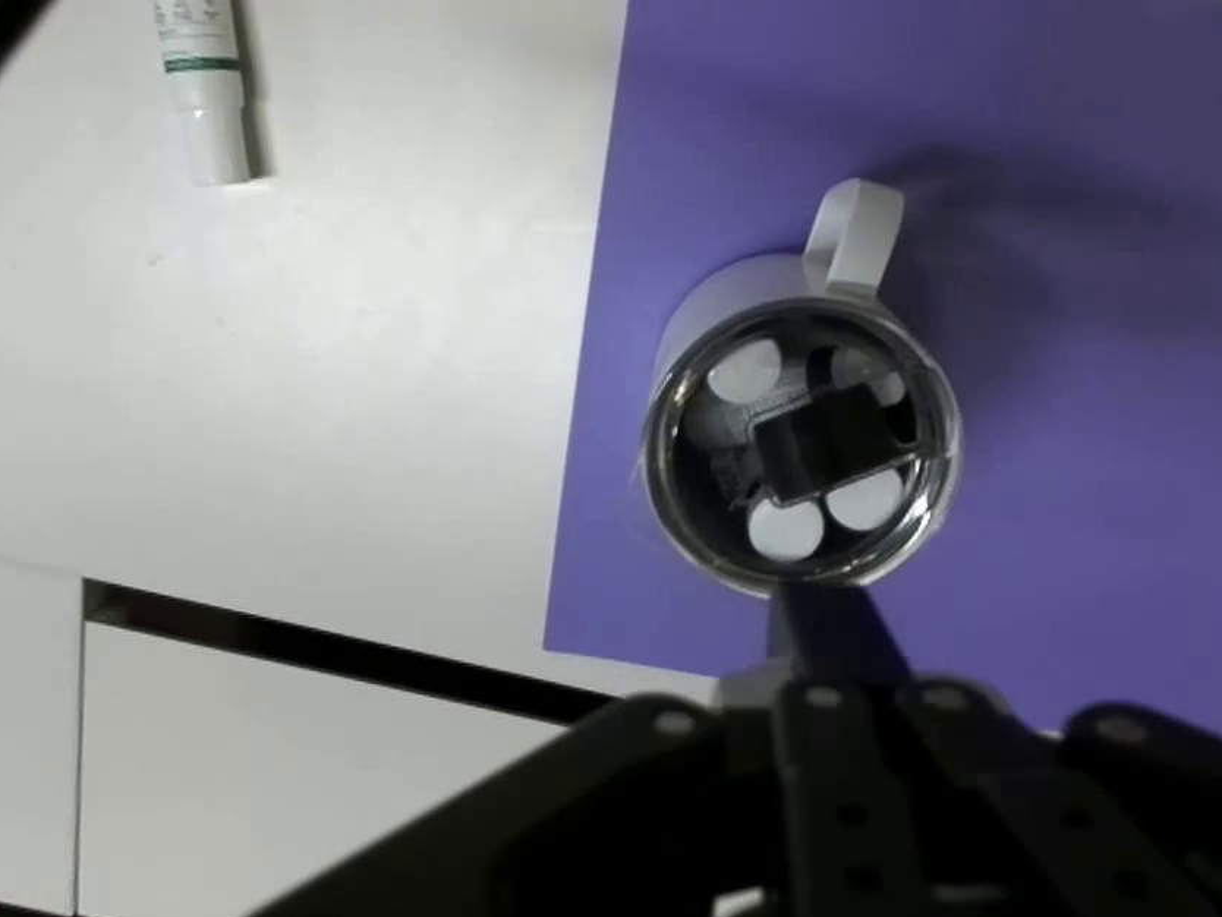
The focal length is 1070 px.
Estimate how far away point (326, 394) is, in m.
0.396
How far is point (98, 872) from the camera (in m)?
0.486
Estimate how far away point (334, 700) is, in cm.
44.5
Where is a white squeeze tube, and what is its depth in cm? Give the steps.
Position in the image: (205, 129)
Edges: (171, 95), (242, 84)
Size in the image = √((242 − 171)² + (95 − 84)²) = 72 px
Physical size ≈ 2.2 cm
Distance from the camera = focal length × physical size ÷ size in the image = 1070 × 2.2 ÷ 72 = 32.7 cm
